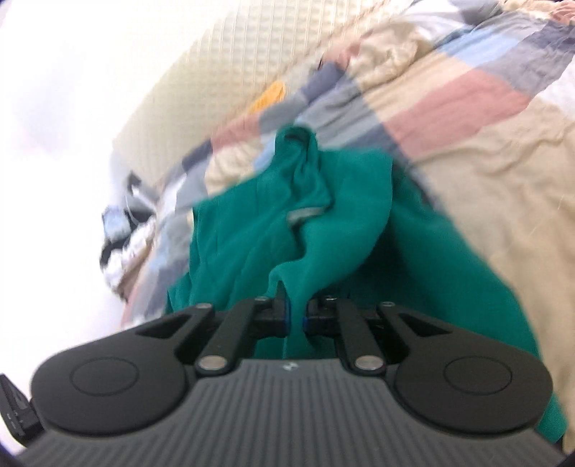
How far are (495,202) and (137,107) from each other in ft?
4.399

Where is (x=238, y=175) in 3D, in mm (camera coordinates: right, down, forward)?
(-160, -140, 771)

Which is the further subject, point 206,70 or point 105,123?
point 105,123

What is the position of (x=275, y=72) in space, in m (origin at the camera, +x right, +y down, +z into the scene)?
(-0.071, -0.600, 0.942)

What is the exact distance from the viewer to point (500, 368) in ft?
0.140

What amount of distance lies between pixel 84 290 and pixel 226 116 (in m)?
1.156

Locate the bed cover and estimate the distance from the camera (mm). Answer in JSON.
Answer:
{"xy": [467, 118], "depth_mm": 311}

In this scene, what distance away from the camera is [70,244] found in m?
1.103

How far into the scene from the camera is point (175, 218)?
829mm

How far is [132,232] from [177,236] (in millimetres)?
695

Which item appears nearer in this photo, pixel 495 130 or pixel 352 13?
pixel 495 130

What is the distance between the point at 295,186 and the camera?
386mm

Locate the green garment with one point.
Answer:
(341,215)

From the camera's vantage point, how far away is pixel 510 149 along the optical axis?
23.0 centimetres

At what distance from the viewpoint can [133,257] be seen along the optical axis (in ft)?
3.765

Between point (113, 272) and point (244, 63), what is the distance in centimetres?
117.7

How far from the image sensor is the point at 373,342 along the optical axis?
65 mm

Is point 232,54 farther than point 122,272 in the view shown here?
No

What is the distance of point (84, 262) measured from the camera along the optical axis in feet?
3.741
